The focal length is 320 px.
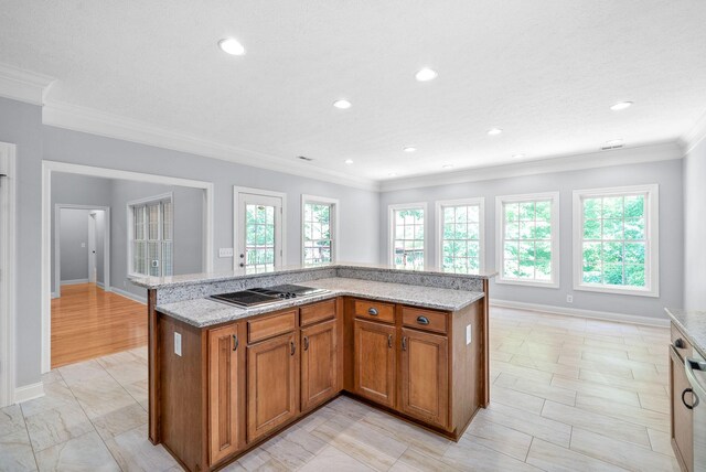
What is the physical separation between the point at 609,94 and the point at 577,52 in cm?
103

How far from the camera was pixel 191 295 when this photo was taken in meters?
2.26

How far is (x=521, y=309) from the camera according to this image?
5.88 metres

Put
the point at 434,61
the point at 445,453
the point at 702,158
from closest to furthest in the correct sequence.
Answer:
the point at 445,453
the point at 434,61
the point at 702,158

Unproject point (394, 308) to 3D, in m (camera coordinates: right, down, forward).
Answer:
(0.30, 0.53, 2.37)

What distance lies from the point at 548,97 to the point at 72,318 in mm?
7481

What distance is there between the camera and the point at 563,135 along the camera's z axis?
13.9ft

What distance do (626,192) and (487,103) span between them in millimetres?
3496

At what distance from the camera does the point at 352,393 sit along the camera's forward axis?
268cm

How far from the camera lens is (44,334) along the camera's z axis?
10.6 ft

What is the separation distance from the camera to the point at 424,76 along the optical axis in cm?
267

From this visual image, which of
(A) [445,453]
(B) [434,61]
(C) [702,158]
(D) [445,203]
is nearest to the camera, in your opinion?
(A) [445,453]

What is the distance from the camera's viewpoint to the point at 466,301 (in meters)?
2.23

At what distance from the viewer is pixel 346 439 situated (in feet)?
7.18

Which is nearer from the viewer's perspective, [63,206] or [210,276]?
[210,276]

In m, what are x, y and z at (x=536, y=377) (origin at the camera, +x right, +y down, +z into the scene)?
(1.78, 1.37, 3.12)

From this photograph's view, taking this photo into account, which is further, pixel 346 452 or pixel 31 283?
pixel 31 283

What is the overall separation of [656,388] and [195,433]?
3769mm

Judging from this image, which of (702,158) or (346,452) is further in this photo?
(702,158)

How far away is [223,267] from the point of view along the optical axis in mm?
4758

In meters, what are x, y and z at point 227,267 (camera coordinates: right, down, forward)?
(-1.87, 0.47, 4.80)

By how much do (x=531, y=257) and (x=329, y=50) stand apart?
5.24 meters

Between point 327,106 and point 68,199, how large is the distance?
760 centimetres
